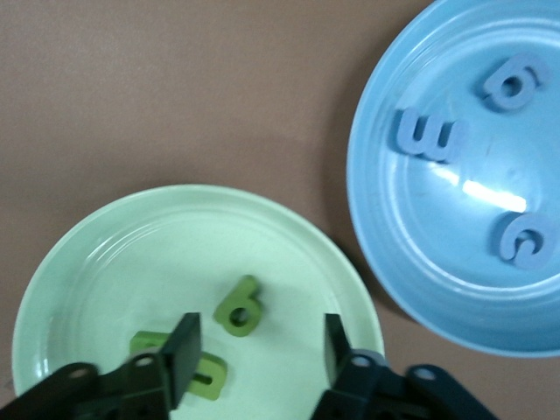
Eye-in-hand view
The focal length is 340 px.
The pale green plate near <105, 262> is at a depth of 19.2 centimeters.
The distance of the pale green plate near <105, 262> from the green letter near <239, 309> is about 8.1 centimeters.
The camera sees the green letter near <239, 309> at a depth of 19.5 centimeters.
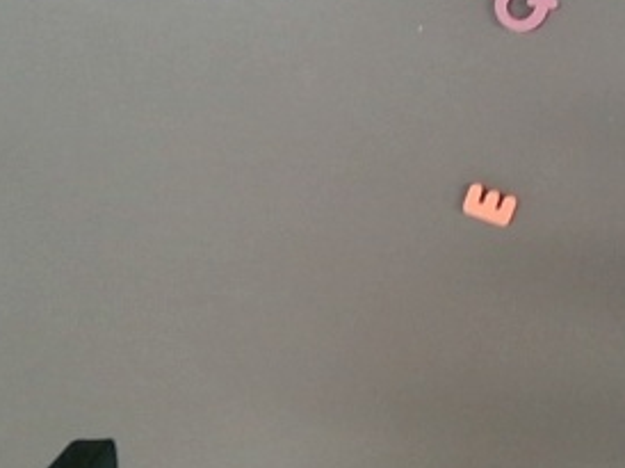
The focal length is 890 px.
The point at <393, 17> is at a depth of 55.5 centimeters.
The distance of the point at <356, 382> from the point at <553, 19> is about 28.0 centimeters.
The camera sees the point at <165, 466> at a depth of 66.3 centimeters.
